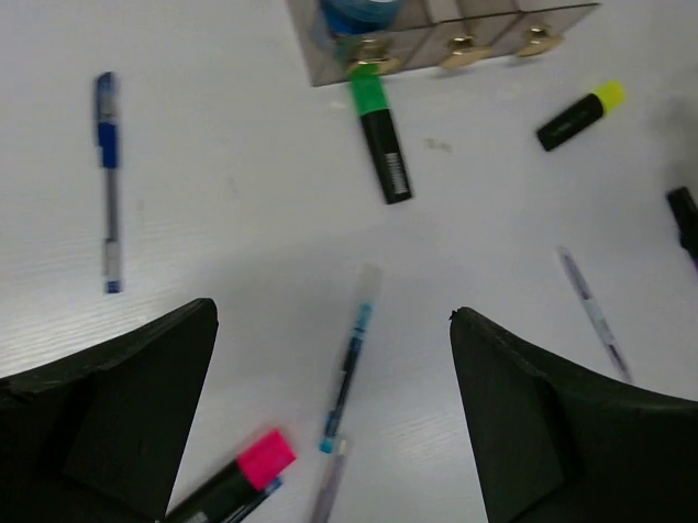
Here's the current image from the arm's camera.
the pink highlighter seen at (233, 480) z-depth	28.2 cm
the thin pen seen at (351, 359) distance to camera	32.4 cm
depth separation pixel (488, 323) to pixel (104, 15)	17.7 cm
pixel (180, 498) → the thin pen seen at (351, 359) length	14.6 cm
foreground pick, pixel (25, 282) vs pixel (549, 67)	pixel (25, 282)
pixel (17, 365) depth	26.3 cm
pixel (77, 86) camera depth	28.9 cm
